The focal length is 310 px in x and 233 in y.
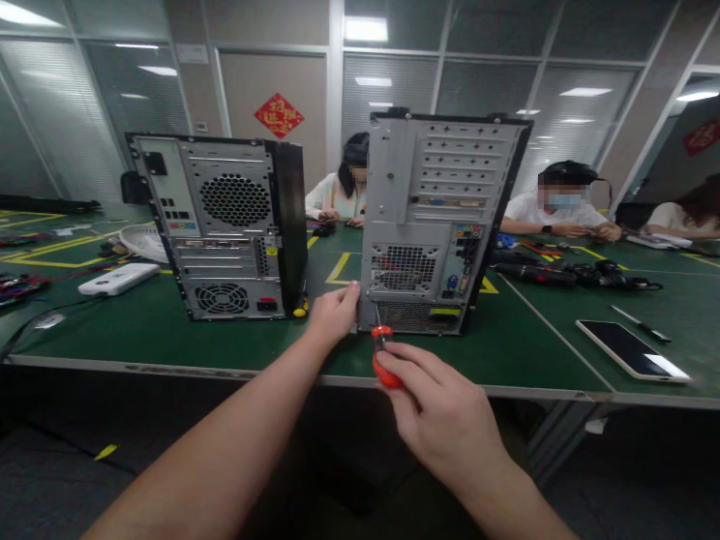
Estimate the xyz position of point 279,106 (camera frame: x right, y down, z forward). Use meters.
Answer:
(-0.743, -2.017, 2.917)

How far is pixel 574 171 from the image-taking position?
123.7 centimetres

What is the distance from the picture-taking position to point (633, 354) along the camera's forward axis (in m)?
0.463

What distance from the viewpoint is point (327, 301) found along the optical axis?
0.453 metres

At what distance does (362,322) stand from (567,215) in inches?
56.32

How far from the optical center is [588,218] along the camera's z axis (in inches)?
54.21

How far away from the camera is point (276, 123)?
3048 mm

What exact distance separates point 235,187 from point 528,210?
4.733 ft

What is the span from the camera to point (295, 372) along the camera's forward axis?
13.60 inches

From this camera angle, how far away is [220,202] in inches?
16.62

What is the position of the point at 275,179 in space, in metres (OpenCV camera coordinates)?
(-0.112, -0.159, 0.414)

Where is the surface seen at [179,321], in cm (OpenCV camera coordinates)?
(-30.7, 11.8, 53.2)

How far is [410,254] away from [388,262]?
0.116ft

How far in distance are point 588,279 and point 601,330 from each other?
0.250 m

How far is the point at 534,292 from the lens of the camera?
679 millimetres

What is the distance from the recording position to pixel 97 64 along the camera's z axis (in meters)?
2.963

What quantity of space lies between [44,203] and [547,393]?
184.3 centimetres
